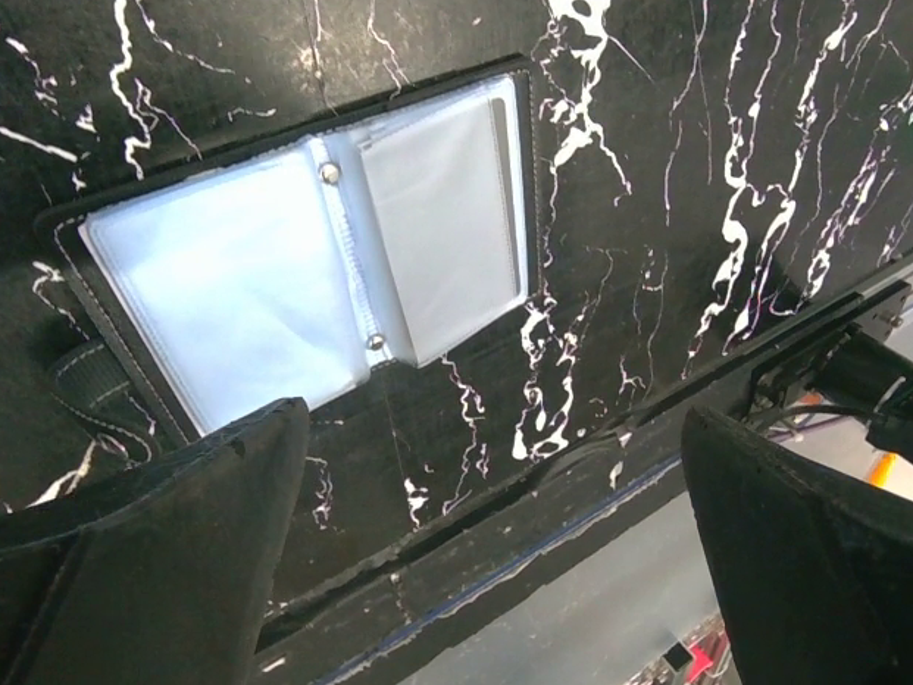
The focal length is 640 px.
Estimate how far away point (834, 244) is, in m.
0.434
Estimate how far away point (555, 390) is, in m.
0.340
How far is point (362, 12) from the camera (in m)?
0.180
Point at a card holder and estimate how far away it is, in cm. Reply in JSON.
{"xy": [312, 266], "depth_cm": 20.7}
